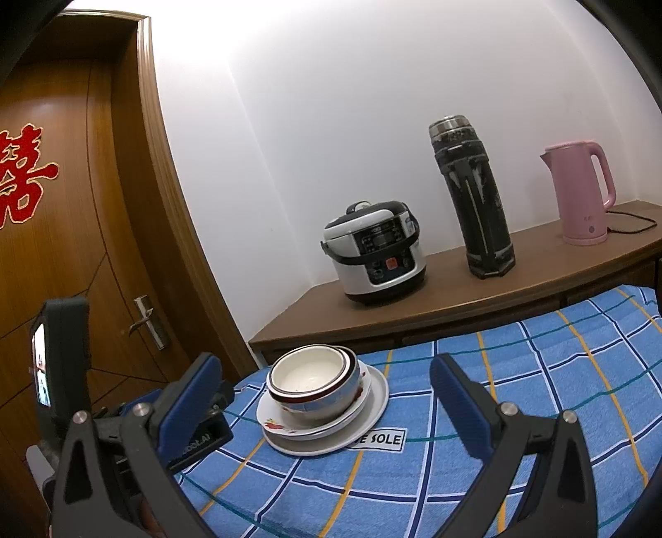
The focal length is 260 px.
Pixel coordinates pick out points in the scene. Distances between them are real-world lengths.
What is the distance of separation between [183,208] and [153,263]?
0.181 metres

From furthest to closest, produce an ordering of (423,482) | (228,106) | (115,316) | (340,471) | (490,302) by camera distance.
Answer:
(228,106) → (115,316) → (490,302) → (340,471) → (423,482)

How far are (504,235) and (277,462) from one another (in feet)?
1.824

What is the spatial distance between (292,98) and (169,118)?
1.487 ft

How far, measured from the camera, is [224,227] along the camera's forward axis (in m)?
0.639

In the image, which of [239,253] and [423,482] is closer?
[423,482]

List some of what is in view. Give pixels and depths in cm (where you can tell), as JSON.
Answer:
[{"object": "pink kettle", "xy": [579, 193]}, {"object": "wooden door", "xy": [63, 248]}, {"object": "tall black flask", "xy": [472, 200], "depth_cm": 38.5}, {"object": "white rice cooker", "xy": [377, 253], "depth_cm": 49.5}, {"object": "brown sideboard", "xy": [435, 306], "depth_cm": 43.2}, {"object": "blue checked tablecloth", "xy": [516, 359], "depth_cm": 26.4}]

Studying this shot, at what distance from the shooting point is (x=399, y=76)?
0.586m

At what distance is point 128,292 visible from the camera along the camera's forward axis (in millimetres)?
537

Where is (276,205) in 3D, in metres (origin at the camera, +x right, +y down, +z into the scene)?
(-0.167, -0.276, 0.870)

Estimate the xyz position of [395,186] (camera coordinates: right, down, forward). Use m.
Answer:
(0.227, -0.303, 0.736)

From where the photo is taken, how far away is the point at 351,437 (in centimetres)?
27.6

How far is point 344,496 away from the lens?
192mm

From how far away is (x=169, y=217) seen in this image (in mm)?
488

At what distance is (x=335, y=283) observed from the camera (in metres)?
0.880

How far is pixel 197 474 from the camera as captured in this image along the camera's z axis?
25.8 cm

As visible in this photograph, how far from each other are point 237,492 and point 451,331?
0.427 metres

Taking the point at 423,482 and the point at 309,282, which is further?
the point at 309,282
